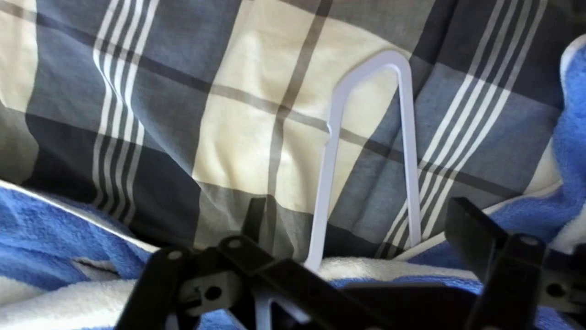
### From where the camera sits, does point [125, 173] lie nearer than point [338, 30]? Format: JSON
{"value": false}

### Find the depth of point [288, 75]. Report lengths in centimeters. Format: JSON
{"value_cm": 26.2}

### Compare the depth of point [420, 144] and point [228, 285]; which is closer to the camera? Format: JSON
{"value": "point [228, 285]"}

